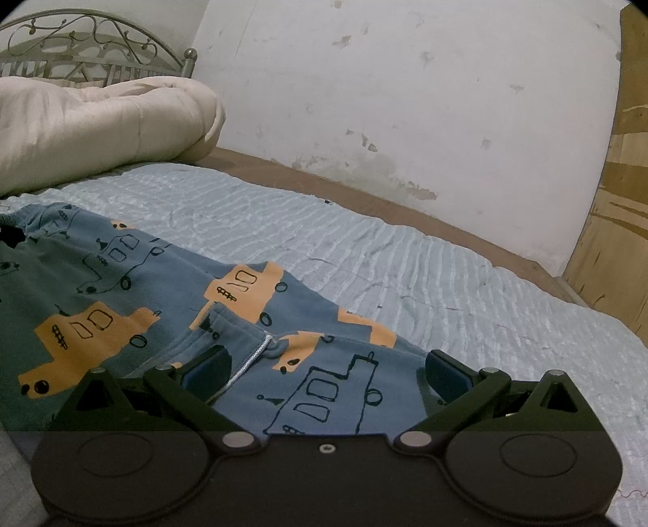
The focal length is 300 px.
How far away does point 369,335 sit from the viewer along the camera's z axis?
0.189 metres

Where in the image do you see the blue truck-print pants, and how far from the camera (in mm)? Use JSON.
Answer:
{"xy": [170, 292], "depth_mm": 172}

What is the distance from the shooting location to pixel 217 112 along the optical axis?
754 millimetres

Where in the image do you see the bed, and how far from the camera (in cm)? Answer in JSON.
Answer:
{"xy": [405, 260], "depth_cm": 38.7}

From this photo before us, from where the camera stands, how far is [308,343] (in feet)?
0.534

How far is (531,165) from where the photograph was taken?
1022mm

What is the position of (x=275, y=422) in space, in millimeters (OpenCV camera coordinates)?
(-21, 58, 112)

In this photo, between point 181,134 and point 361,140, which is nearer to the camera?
point 181,134

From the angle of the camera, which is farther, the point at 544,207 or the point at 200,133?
the point at 544,207

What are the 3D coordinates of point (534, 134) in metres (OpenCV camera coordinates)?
(0.888, -0.618, 0.970)

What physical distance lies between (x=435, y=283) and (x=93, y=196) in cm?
47.1

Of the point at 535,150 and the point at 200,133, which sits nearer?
the point at 200,133

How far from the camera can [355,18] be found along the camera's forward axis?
102.2 centimetres

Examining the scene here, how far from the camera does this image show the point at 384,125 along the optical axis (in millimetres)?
1183

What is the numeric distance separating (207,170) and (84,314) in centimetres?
54.3

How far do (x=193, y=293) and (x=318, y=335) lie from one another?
0.083 meters

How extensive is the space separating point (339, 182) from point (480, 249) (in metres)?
0.692

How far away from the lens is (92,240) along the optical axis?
0.179 meters

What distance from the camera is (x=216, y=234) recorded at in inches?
12.09
